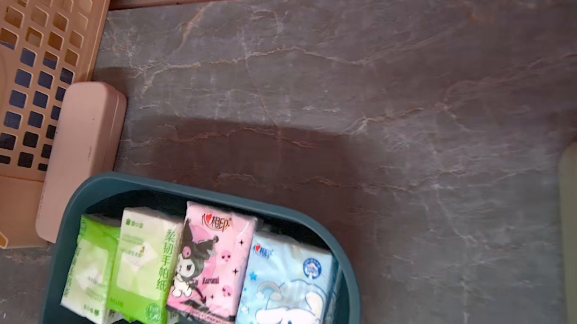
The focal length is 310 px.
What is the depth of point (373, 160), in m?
0.23
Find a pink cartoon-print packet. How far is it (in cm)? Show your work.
Pixel: (216, 238)
Endpoints: (177, 260), (244, 275)
Span in pixels = sqrt((244 - 177)^2 + (275 - 260)^2) = 69 px
Real span: about 4.9 cm
Distance = focal length * real span / span in pixels = 310 * 4.9 / 69 = 22.0 cm
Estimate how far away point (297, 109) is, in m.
0.26
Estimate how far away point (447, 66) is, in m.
0.22
